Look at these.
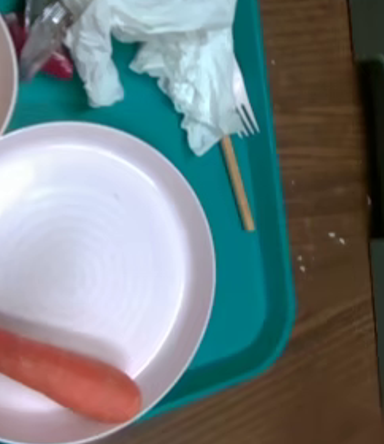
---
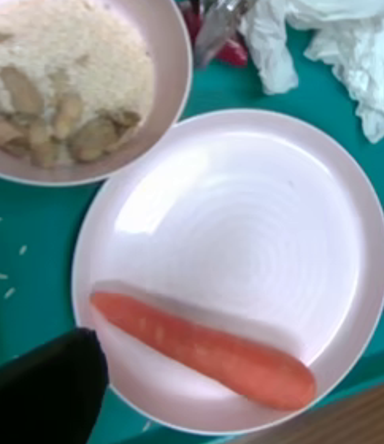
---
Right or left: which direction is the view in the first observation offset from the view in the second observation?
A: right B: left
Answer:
A
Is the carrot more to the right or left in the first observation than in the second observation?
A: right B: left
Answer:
B
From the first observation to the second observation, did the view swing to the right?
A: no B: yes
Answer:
A
